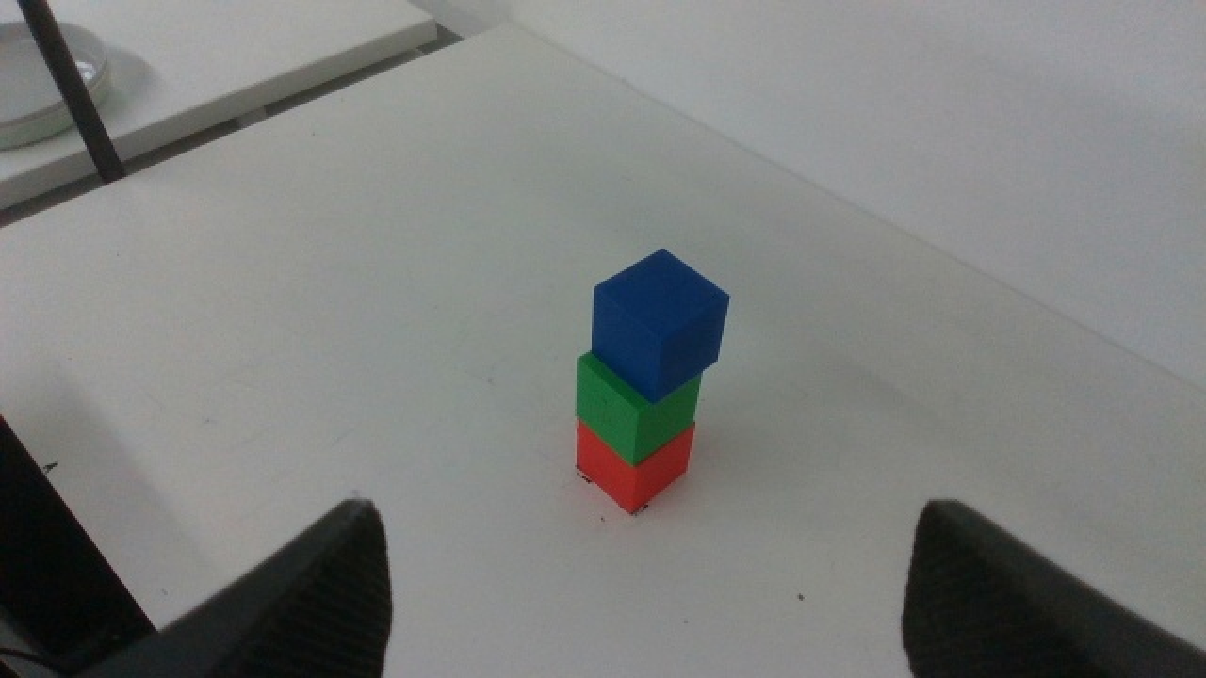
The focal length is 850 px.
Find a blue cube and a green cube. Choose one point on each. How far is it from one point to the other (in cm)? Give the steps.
Blue cube: pixel (660, 304), depth ≈ 42.0 cm
Green cube: pixel (634, 422), depth ≈ 45.0 cm
Gap in the image plane ≈ 6.3 cm
Depth gap = 45.0 − 42.0 = 3.0 cm
Distance = √(gap in the image plane² + depth gap²) = √(6.3² + 3.0²) = 7.0 cm
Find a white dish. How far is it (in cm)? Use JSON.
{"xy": [34, 115], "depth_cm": 71.8}
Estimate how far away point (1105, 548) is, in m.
0.517
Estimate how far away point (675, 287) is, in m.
0.428
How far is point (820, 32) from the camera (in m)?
0.670
